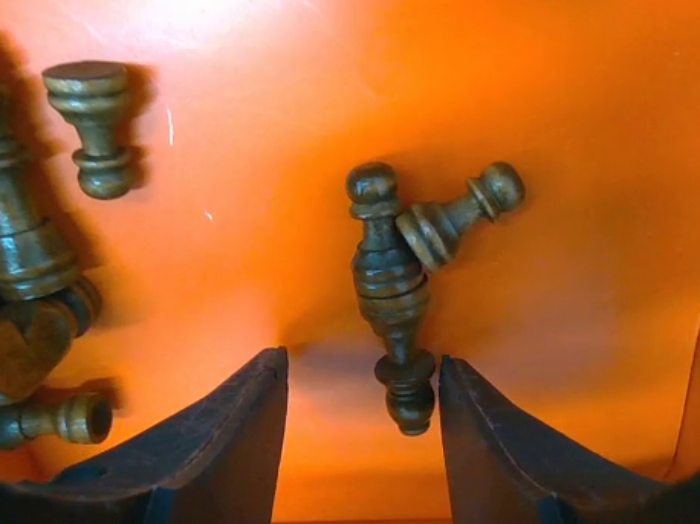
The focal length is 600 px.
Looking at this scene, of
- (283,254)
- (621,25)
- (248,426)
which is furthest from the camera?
(283,254)

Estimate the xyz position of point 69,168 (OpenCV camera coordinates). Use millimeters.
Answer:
(-64, -21, 139)

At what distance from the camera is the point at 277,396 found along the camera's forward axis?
0.420 ft

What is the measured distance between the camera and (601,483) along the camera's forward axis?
6.8 cm

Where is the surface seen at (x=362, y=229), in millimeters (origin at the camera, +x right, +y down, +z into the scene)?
(3, -7, 140)

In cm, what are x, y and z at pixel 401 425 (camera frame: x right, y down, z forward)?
(1.3, 4.1, 14.9)

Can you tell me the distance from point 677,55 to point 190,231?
0.11 m

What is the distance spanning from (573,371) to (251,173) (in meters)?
0.10

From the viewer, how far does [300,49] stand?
12.5 centimetres

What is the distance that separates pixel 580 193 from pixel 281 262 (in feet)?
0.23

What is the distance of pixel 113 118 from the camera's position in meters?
0.12

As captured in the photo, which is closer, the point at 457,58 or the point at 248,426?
the point at 248,426

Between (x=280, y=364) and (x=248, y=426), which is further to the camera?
(x=280, y=364)

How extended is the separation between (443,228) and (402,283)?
1.5cm

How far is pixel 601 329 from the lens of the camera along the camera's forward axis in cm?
14.6

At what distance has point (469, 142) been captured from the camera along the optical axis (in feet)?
0.43

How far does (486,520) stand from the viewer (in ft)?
0.27

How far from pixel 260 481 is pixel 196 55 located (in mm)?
87

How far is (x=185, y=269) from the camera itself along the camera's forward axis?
0.15 metres

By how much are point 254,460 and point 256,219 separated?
0.191 feet

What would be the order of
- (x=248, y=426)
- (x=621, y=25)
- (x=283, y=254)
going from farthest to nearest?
(x=283, y=254) > (x=621, y=25) > (x=248, y=426)

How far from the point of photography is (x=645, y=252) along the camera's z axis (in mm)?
138
